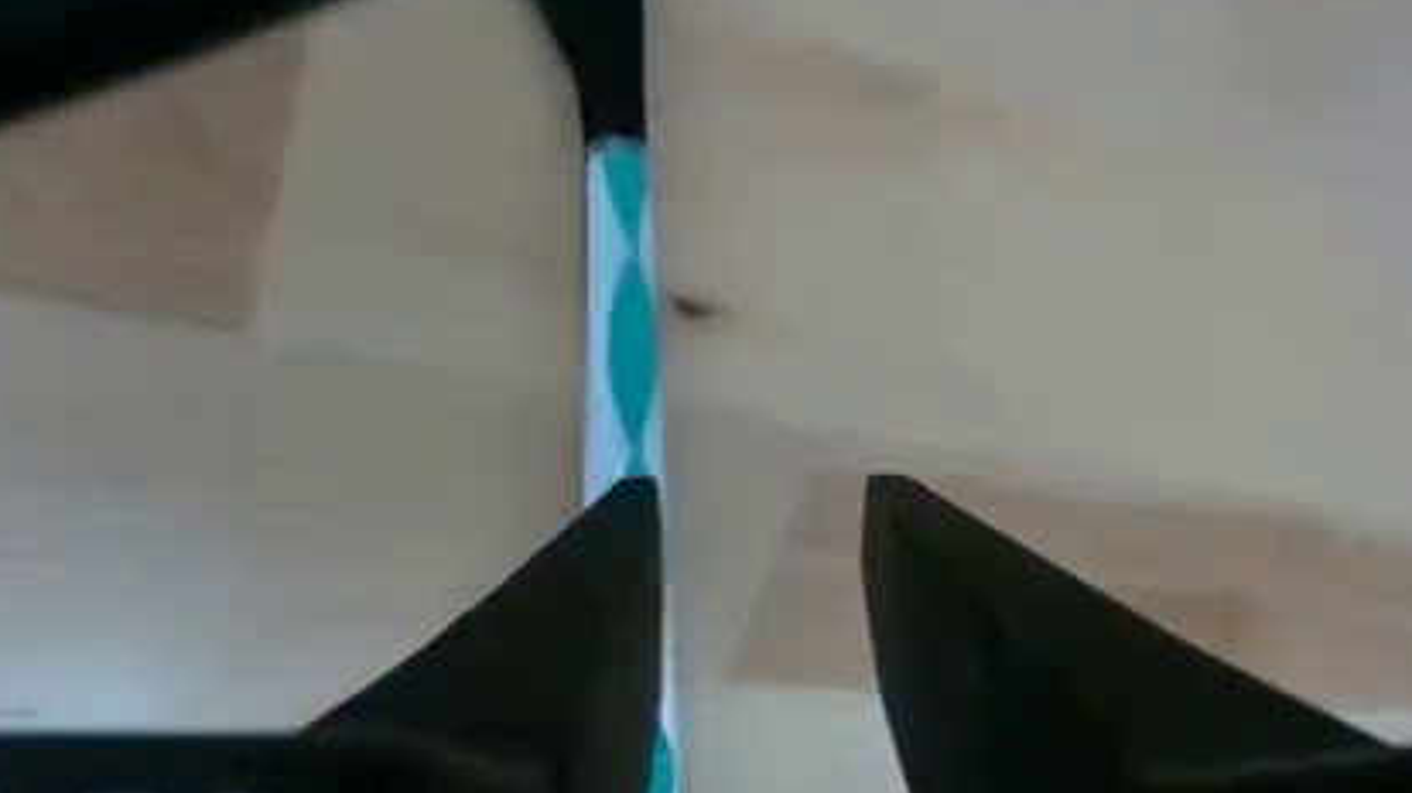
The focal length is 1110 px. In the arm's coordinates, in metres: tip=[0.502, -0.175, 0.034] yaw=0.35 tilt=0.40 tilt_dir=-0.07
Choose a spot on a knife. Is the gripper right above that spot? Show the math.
Knife: pixel (613, 343)
Spot straight below the gripper: (675, 387)
Gap right in the picture ~ -0.008 m
Gap up in the picture ~ 0.008 m
Picture right, in the arm's axes = (cos(yaw), sin(yaw)) = (cos(0.35), sin(0.35)) = (0.939, 0.343)
Picture up, in the arm's axes = (-sin(yaw), cos(yaw)) = (-0.343, 0.939)
Move = gap right * picture right + gap up * picture up = -0.008 * (0.939, 0.343) + 0.008 * (-0.343, 0.939) = (-0.010, 0.005) m
Target = tip + move = (0.502, -0.175) + (-0.010, 0.005) = (0.492, -0.170) m
Distance to move = sqrt((-0.010)**2 + 0.005**2) = 0.011 m
Lined up (within 0.02 m)? 0.011 < 0.02, so yes
